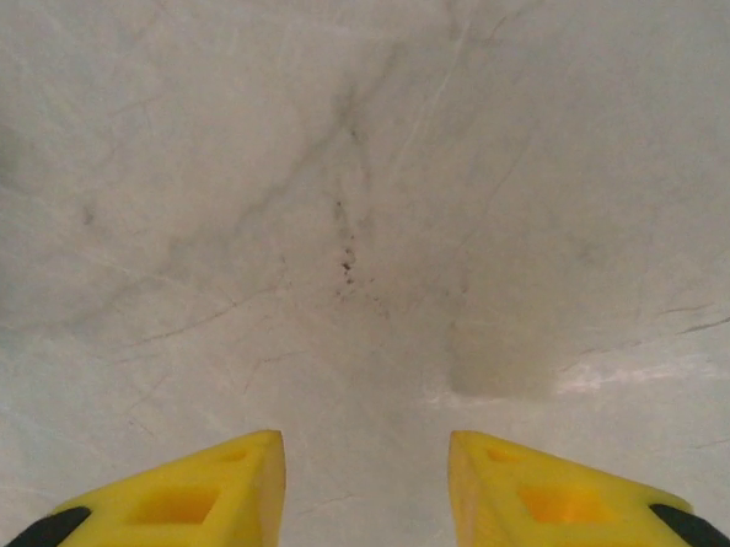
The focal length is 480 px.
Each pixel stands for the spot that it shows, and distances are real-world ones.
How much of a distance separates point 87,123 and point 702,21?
0.11 m

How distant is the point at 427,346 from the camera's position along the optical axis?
0.328 feet

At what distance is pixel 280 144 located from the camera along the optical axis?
9.1 centimetres

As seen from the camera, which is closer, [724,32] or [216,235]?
[724,32]

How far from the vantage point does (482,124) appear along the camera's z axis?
8.3cm

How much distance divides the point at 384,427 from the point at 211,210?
6.0 cm

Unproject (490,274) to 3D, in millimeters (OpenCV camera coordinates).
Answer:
(24, 0, 92)

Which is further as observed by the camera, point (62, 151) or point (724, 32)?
point (62, 151)

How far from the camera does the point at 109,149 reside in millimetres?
98

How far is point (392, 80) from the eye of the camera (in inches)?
3.27

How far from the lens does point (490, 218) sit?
3.46 inches

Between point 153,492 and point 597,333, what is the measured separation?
0.267 feet

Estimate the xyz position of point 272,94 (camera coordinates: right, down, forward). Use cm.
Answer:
(-1.7, -3.3, 8.8)

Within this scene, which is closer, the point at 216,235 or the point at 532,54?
the point at 532,54

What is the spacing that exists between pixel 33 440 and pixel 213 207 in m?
0.09

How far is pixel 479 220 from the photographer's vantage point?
0.09 m

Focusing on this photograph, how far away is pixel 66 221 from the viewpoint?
0.11 meters

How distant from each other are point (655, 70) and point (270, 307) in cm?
8.2

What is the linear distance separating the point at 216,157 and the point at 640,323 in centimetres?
8.7

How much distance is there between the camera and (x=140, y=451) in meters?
0.13

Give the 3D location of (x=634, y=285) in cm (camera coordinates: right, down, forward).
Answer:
(4.9, 0.2, 8.8)
